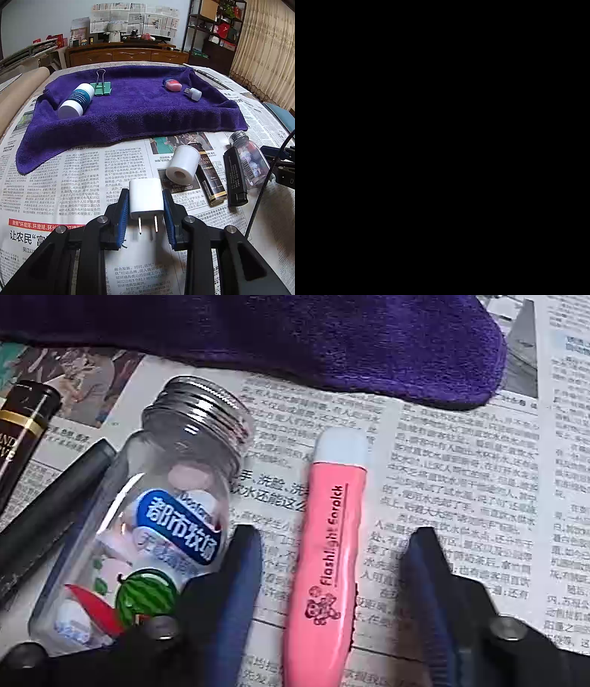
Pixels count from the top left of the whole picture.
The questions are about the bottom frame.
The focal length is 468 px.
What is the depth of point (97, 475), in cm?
12.0
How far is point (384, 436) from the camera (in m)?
0.150
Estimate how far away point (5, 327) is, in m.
0.168
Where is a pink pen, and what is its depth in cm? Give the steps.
Position in the image: (329, 565)
Opposite edges: (292, 583), (356, 590)
Apparent span = √((356 - 292)² + (590 - 583)²) = 64 px
Physical span ≈ 1.6 cm
Depth = focal length · physical span / apparent span = 468 · 1.6 / 64 = 11.7 cm
